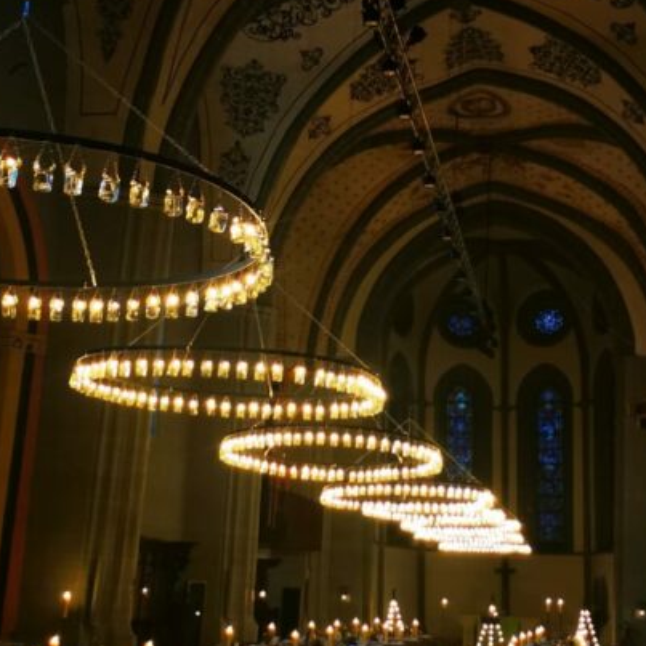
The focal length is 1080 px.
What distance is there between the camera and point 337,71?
18.2 metres

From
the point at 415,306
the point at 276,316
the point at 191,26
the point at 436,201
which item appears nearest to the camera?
the point at 191,26

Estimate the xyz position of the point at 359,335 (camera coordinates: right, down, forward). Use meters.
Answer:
(0.95, 0.33, 27.61)

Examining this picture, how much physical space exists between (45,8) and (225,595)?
979 cm

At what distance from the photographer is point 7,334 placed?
14.1 meters

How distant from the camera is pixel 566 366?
1341 inches

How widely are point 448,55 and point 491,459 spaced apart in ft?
57.5

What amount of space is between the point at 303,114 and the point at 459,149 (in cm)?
599

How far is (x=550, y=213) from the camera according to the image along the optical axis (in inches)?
1038

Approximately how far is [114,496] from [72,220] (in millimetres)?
3582

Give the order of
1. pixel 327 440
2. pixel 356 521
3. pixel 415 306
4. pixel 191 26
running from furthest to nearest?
pixel 415 306
pixel 356 521
pixel 191 26
pixel 327 440

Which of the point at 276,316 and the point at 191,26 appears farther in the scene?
the point at 276,316

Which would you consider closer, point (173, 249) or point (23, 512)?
point (23, 512)

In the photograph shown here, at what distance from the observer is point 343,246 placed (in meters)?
24.7

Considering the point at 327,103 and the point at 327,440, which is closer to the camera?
the point at 327,440

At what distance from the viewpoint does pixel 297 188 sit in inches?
802

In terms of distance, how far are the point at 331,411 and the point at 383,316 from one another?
17713mm

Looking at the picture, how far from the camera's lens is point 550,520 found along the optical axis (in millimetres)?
33621

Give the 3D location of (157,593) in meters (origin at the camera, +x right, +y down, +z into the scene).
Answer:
(-2.57, 4.23, 16.99)

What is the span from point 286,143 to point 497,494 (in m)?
18.5

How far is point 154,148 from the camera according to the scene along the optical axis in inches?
557

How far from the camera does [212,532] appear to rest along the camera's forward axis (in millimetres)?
18460

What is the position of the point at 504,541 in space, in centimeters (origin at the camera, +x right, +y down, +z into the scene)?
(363, 436, 2149)
